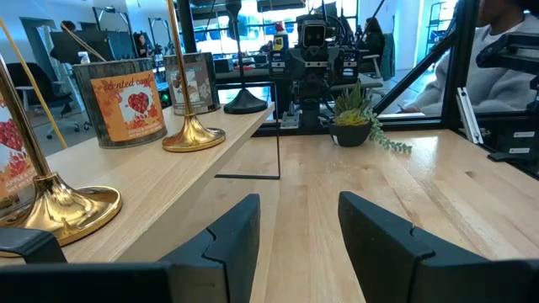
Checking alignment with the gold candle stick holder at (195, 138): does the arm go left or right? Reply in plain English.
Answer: Relative to the gripper, the gold candle stick holder at (195, 138) is on the left.
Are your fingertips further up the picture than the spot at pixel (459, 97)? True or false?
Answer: False.
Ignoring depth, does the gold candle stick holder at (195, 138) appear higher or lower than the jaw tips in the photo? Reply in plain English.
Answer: In the photo, the gold candle stick holder at (195, 138) appears higher than the jaw tips.
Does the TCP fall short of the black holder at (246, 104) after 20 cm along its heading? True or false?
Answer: true
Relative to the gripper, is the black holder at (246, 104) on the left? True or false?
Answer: true
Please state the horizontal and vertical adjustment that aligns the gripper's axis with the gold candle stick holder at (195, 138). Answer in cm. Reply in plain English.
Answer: Aligning the claw with the gold candle stick holder at (195, 138) in the tool frame takes 8.7 cm to the left and 2.2 cm down.
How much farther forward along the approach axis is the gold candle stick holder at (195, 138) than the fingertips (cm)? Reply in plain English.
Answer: The gripper's remaining advance to be level with the gold candle stick holder at (195, 138) is 16.5 cm.
